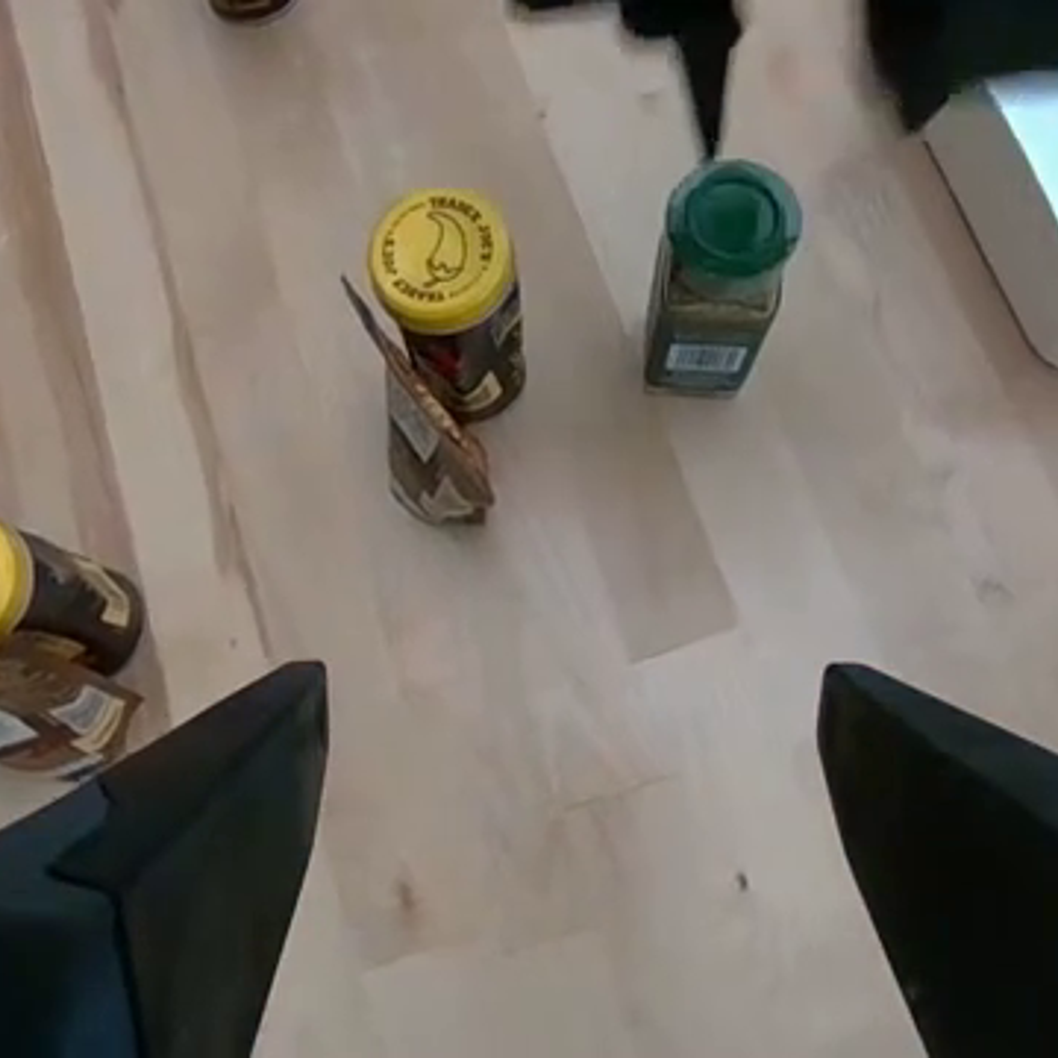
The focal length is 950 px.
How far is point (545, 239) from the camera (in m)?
0.43
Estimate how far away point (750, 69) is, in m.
0.45
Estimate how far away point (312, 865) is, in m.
0.38
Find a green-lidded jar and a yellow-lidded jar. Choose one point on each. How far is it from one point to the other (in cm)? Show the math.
Green-lidded jar: pixel (730, 233), depth ≈ 30.8 cm
Yellow-lidded jar: pixel (442, 268), depth ≈ 31.4 cm
Difference in the image plane ≈ 9.4 cm
Depth difference = 31.4 - 30.8 = 0.6 cm
Straight-line distance = √(difference in the image plane² + depth difference²) = √(9.4² + 0.6²) = 9.4 cm
